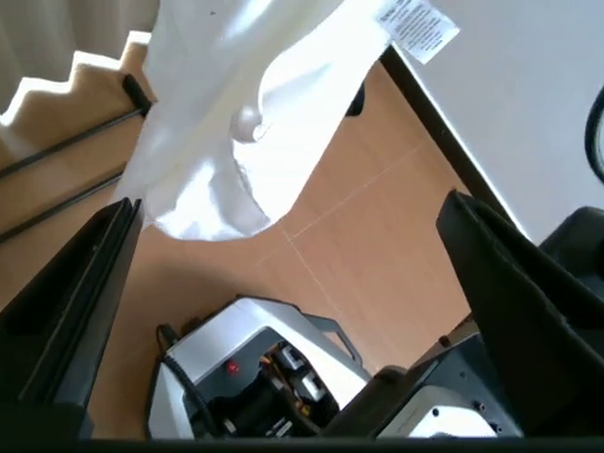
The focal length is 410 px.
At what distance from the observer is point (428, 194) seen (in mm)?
1713

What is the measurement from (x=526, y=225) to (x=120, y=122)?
5.169 ft

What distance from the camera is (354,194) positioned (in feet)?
5.127

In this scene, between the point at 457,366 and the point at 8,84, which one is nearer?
the point at 457,366

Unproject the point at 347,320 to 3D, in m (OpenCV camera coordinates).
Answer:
(0.151, 0.317, 1.421)

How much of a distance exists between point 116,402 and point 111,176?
2.105 ft

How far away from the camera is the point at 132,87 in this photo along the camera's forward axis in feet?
4.142

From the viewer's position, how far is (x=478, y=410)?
0.438 meters

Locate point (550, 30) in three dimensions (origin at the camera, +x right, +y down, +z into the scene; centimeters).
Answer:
(73.5, -58.4, 130.5)

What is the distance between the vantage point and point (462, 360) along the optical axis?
449 millimetres

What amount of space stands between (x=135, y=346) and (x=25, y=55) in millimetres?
841

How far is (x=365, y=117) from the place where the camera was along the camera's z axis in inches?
66.37

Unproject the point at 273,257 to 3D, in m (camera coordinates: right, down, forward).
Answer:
(-0.096, 0.101, 1.363)

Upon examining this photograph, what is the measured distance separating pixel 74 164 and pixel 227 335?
0.686 m

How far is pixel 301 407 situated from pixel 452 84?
1283mm

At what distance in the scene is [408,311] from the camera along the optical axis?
1525 millimetres

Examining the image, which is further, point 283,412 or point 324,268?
point 324,268

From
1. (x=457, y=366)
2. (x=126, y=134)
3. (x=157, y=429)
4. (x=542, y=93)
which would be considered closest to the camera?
(x=457, y=366)

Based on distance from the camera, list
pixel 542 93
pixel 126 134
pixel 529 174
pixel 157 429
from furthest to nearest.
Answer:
pixel 529 174 → pixel 542 93 → pixel 126 134 → pixel 157 429

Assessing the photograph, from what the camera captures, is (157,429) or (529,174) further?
(529,174)

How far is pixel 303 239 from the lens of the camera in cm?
142.7

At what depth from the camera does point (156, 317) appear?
116.2cm

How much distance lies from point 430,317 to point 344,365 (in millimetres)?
599
